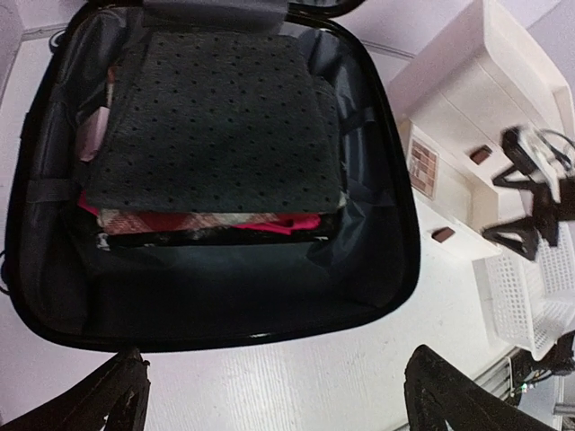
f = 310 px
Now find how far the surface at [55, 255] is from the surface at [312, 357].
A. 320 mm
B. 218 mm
A. 320 mm
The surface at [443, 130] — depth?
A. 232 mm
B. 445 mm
B. 445 mm
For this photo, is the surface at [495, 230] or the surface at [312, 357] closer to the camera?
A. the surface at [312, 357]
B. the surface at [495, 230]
B. the surface at [495, 230]
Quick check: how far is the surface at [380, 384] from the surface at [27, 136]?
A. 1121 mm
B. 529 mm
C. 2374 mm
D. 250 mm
B. 529 mm
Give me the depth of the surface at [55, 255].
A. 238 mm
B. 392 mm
A. 238 mm
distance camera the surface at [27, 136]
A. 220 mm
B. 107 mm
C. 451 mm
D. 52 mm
A. 220 mm
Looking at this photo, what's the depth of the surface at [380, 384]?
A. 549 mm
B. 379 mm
B. 379 mm
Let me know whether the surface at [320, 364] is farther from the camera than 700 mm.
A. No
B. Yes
A. No
